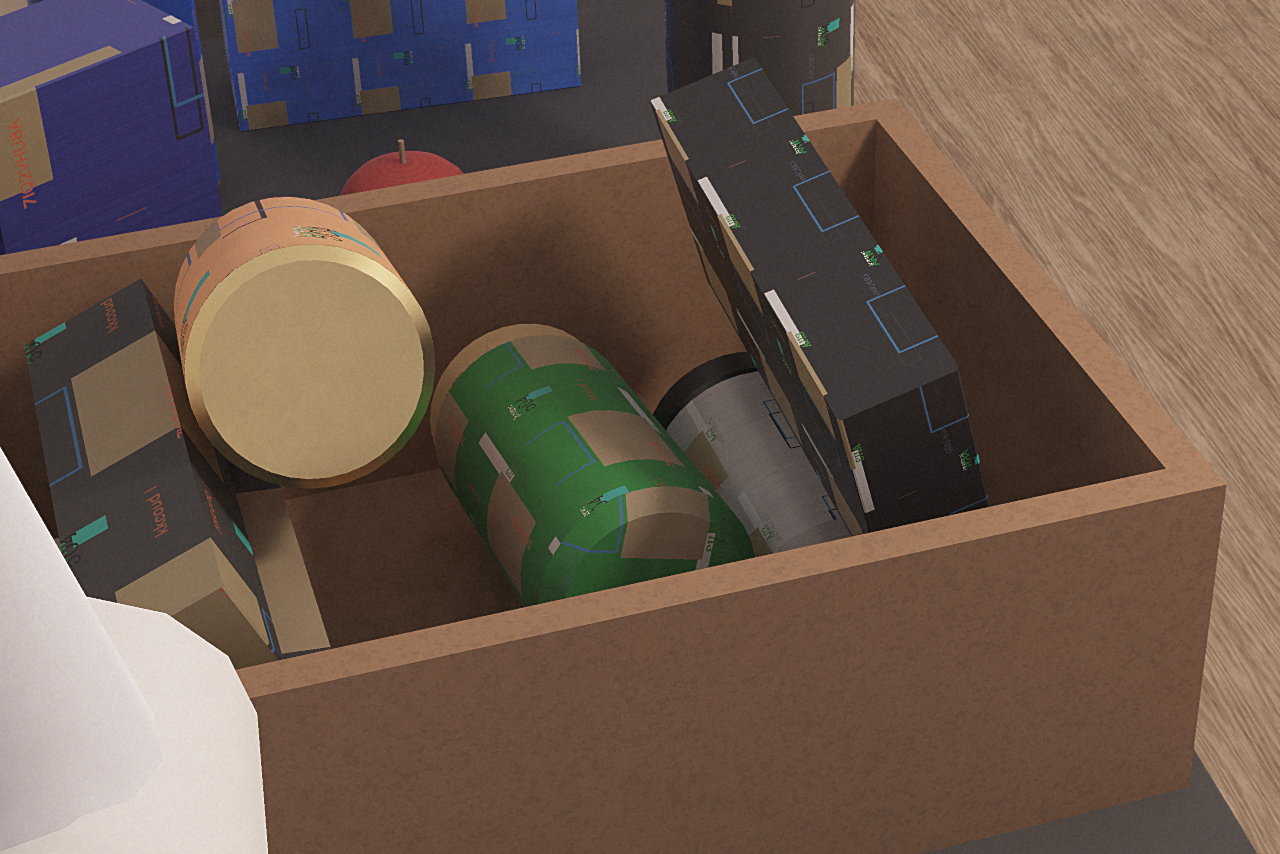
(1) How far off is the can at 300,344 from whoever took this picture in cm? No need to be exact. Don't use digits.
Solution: Seventy-three centimetres.
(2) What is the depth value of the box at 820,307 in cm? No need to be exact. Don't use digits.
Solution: Seventy-four centimetres.
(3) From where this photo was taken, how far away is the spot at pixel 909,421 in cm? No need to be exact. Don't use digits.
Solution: Seventy-one centimetres.
